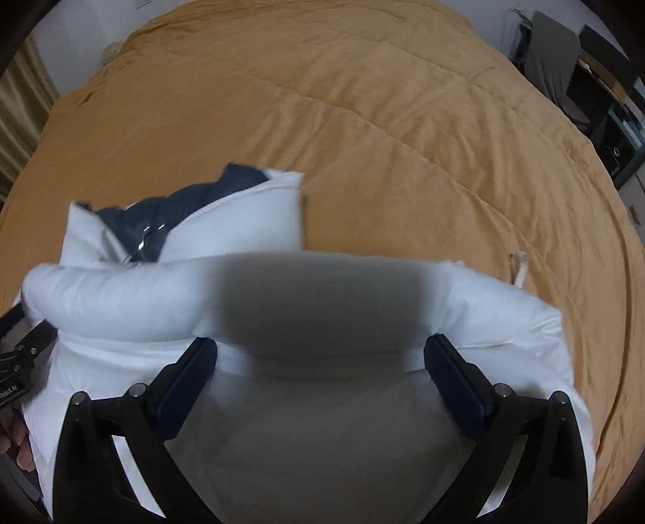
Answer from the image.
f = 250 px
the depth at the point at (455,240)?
7.1 inches

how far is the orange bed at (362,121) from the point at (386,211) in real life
5.2 inches

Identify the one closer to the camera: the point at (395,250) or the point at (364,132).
the point at (395,250)

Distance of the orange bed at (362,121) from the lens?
9.7 inches

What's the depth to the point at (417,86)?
11.3 inches

